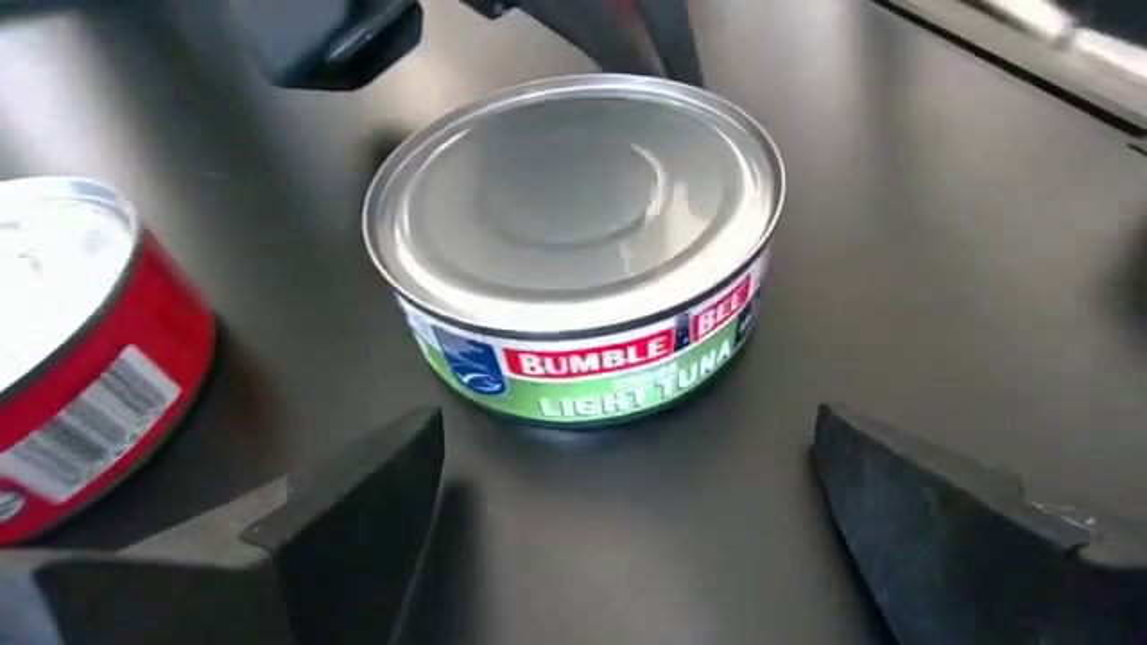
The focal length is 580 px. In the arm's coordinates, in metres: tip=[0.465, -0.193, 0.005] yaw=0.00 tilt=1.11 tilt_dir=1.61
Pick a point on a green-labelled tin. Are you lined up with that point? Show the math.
Green-labelled tin: at (577, 251)
Spot straight below the gripper: (632, 429)
Error right in the picture ≈ -0.008 m
Error up in the picture ≈ 0.019 m
Picture right, in the arm's axes = (cos(yaw), sin(yaw)) = (cos(0.00), sin(0.00)) = (1.000, 0.000)
Picture up, in the arm's axes = (-sin(yaw), cos(yaw)) = (0.000, 1.000)
Move = error right · picture right + error up · picture up = -0.008 · (1.000, 0.000) + 0.019 · (0.000, 1.000) = (-0.008, 0.019) m
New position = tip + move = (0.465, -0.193) + (-0.008, 0.019) = (0.457, -0.174) m
Length of the move = √((-0.008)² + 0.019²) = 0.021 m
Lined up (within 0.02 m)? 0.021 ≥ 0.02, so no
